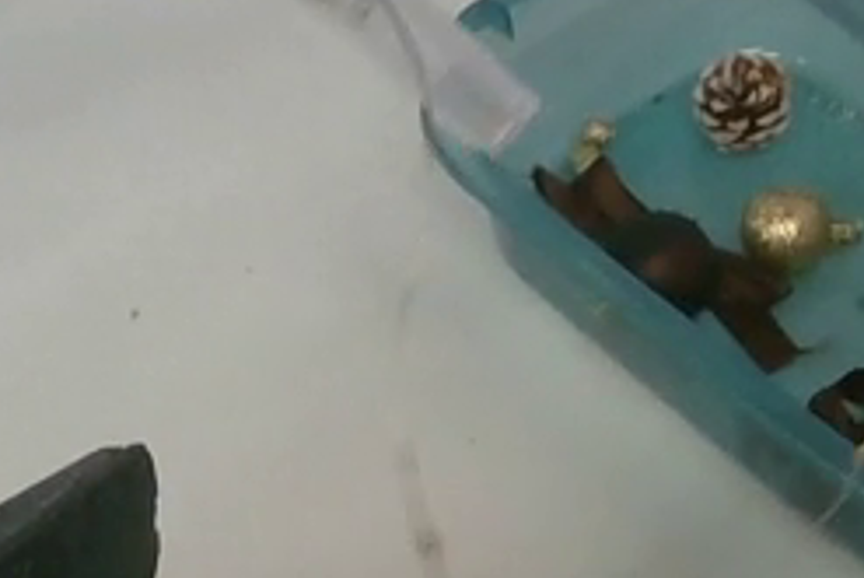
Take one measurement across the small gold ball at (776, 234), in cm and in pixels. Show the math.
Physical size ≈ 3.8 cm
Edges: (745, 250), (826, 209)
Size in pixels = √((826 − 745)² + (250 − 209)²) = 91 px
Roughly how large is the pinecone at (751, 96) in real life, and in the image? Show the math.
Physical size ≈ 4.4 cm
Edges: (700, 122), (788, 79)
Size in pixels = √((788 − 700)² + (122 − 79)²) = 98 px
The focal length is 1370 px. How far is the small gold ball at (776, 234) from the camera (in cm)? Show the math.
Depth = focal length × physical size / size in pixels = 1370 × 3.8 / 91 = 57.2 cm
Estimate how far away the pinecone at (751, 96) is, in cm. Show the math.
Depth = focal length × physical size / size in pixels = 1370 × 4.4 / 98 = 61.5 cm
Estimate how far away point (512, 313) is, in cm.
57.3
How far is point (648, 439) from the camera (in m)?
0.534
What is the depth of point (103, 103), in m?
0.650
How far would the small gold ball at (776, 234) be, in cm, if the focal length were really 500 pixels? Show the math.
Depth = focal length × physical size / size in pixels = 500 × 3.8 / 91 = 20.9 cm
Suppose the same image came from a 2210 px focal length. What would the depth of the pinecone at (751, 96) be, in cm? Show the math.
Depth = focal length × physical size / size in pixels = 2210 × 4.4 / 98 = 99.2 cm
